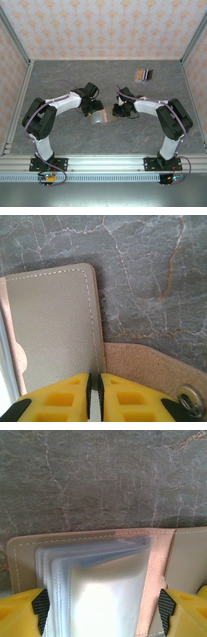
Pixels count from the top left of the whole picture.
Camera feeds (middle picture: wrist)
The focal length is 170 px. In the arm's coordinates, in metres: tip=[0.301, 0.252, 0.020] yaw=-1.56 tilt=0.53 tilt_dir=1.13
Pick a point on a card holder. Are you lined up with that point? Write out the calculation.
Card holder: at (50, 314)
Going straight down, the gripper lands at: (95, 380)
Error right in the picture ≈ -0.027 m
Error up in the picture ≈ 0.035 m
Picture right, in the arm's axes = (cos(yaw), sin(yaw)) = (cos(-1.56), sin(-1.56)) = (0.011, -1.000)
Picture up, in the arm's axes = (-sin(yaw), cos(yaw)) = (1.000, 0.011)
Move = error right × picture right + error up × picture up = -0.027 × (0.011, -1.000) + 0.035 × (1.000, 0.011) = (0.035, 0.027) m
New position = tip + move = (0.301, 0.252) + (0.035, 0.027) = (0.336, 0.279) m
Distance to move = √(0.035² + 0.027²) = 0.044 m
Lined up (within 0.02 m)? 0.044 ≥ 0.02, so no
